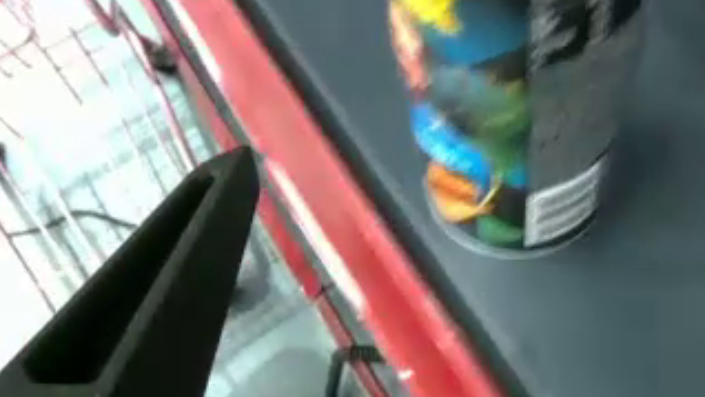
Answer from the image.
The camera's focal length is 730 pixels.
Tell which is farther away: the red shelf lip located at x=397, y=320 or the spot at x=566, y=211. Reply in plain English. Measured from the camera, the farther of the red shelf lip located at x=397, y=320 and the spot at x=566, y=211 is the red shelf lip located at x=397, y=320.
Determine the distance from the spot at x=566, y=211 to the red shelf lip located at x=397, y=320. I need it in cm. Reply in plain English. The spot at x=566, y=211 and the red shelf lip located at x=397, y=320 are 8.0 centimetres apart.
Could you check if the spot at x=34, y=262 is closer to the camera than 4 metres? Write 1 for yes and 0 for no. 1
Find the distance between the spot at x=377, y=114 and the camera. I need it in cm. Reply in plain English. Looking through the camera, the spot at x=377, y=114 is about 30.6 centimetres away.
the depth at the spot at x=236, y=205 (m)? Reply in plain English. From where the picture was taken, the spot at x=236, y=205 is about 0.116 metres away.
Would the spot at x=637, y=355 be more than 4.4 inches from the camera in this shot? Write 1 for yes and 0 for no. 1
